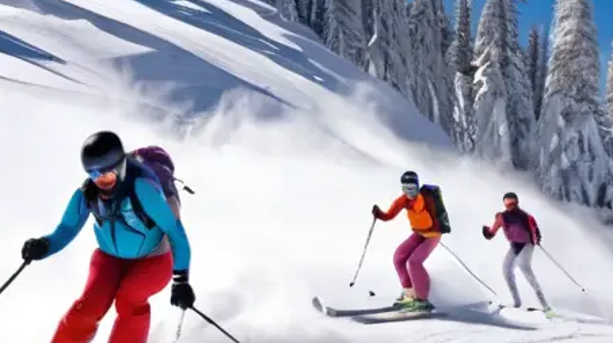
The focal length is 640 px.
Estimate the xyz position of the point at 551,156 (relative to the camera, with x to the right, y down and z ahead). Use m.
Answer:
(13.24, -0.83, 33.92)

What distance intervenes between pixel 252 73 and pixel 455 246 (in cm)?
964

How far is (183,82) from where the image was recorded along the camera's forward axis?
17023 mm

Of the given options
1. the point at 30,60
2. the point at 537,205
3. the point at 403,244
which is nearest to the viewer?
the point at 403,244

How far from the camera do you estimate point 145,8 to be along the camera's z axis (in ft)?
78.8

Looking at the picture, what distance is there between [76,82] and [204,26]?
420 inches

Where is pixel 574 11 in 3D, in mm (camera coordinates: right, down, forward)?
(14359, -8584, 33926)

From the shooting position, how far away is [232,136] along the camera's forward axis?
15.5m

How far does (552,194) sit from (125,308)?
32.8m

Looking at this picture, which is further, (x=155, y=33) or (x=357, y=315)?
(x=155, y=33)

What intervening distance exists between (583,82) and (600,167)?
15.4 ft

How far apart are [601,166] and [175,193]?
33.2 metres

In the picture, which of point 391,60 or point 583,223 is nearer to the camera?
point 583,223

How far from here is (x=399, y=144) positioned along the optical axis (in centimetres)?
2063

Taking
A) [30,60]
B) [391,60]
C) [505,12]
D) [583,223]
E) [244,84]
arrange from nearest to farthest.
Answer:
[30,60], [244,84], [583,223], [505,12], [391,60]

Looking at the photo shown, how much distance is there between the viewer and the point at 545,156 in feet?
112

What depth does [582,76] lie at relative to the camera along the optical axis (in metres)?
33.2

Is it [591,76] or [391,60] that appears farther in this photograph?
[391,60]

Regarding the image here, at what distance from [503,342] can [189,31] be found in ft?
61.6

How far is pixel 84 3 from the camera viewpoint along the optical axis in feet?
68.8

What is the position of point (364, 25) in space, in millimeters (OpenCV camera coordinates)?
(4309, -10737, 47916)

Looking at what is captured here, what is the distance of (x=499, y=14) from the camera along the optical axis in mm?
38135

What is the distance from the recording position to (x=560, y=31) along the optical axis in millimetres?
34268
